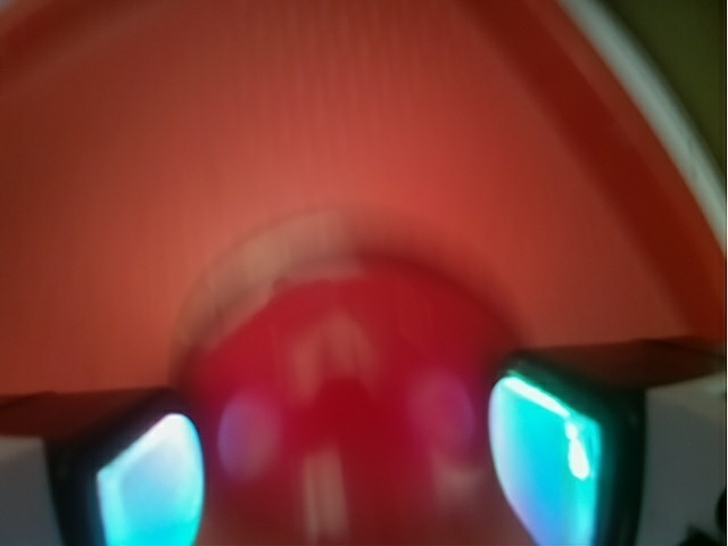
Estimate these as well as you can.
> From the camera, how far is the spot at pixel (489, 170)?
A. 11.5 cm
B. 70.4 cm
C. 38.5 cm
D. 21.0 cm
A
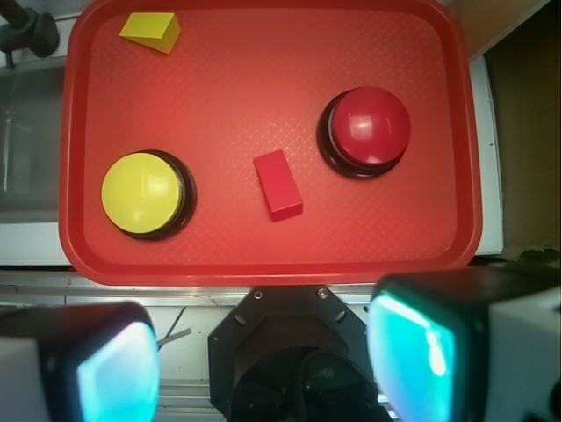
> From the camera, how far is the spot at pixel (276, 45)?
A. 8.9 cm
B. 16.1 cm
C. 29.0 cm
C
